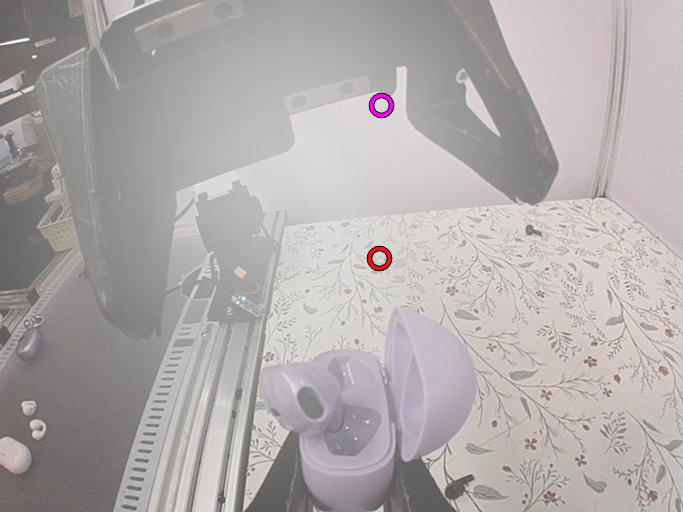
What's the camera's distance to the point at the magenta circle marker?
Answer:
Approx. 0.617 m.
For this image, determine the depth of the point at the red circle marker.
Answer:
Approx. 0.556 m.
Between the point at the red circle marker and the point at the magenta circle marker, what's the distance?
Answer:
Approx. 0.282 m.
